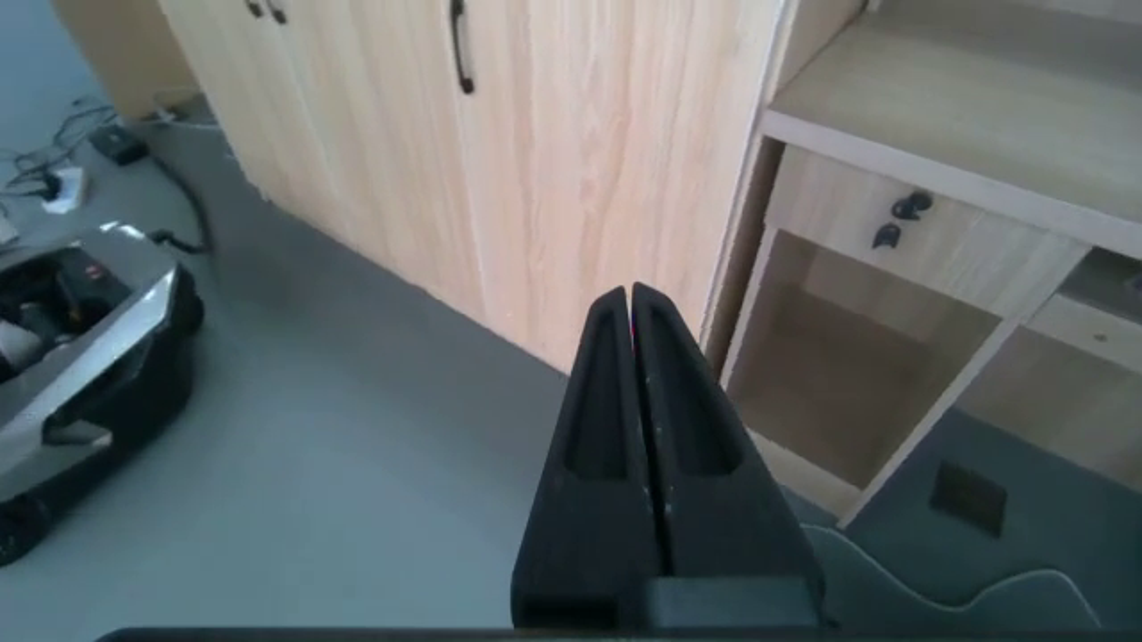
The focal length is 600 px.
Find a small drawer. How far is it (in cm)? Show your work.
Position in the image: (993, 261)
Opposite edges: (908, 281), (937, 194)
Span in pixels = √((937 - 908)² + (281 - 194)²) = 92 px
Actual span ≈ 10.0 cm
Distance from the camera = focal length × actual span / span in pixels = 600 × 10.0 / 92 = 65.2 cm
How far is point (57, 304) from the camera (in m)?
1.060
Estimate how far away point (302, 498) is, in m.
1.023
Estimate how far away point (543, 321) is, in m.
1.065
